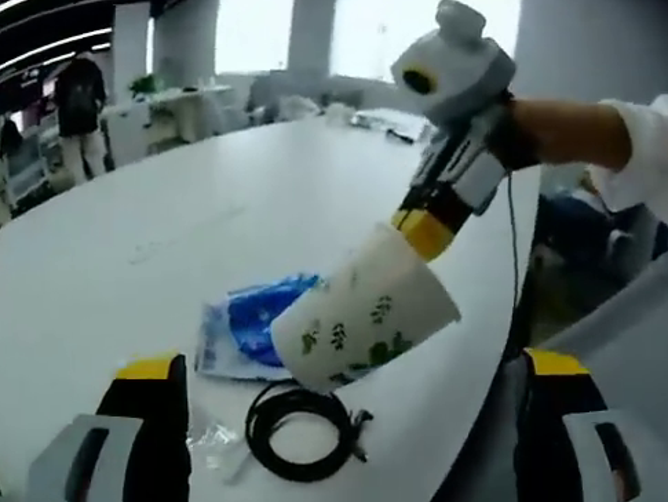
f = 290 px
**Question:** Looking at this photo, what's the depth of the spot at (x=287, y=144)?
**Answer:** 104.7 cm

**Question:** camera to the spot at (x=310, y=217) distance pls
**Answer:** 61.8 cm

**Question:** Is the spot at (x=110, y=210) more remote from the camera than the spot at (x=199, y=173)? (yes/no)
**Answer:** no

